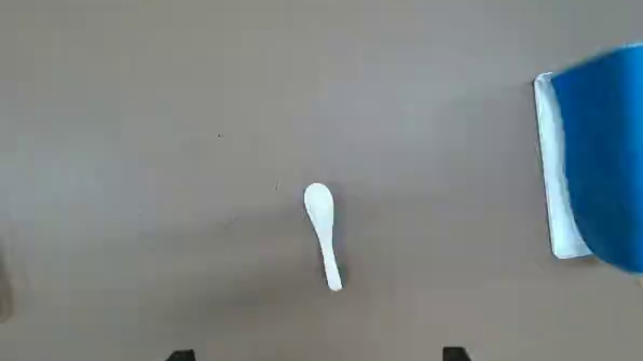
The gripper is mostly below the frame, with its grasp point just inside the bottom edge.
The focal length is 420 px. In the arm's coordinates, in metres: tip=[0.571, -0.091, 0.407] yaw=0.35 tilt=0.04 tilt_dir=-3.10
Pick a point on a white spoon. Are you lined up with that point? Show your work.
White spoon: pixel (317, 196)
Spot straight below the gripper: (351, 214)
Error right in the image ≈ -0.043 m
Error up in the image ≈ 0.024 m
Image right, in the arm's axes = (cos(yaw), sin(yaw)) = (cos(0.35), sin(0.35)) = (0.939, 0.343)
Image up, in the arm's axes = (-sin(yaw), cos(yaw)) = (-0.343, 0.939)
Move = error right × image right + error up × image up = -0.043 × (0.939, 0.343) + 0.024 × (-0.343, 0.939) = (-0.049, 0.008) m
New position = tip + move = (0.571, -0.091) + (-0.049, 0.008) = (0.522, -0.083) m
Length of the move = √((-0.049)² + 0.008²) = 0.050 m
Lined up (within 0.02 m)? 0.050 ≥ 0.02, so no
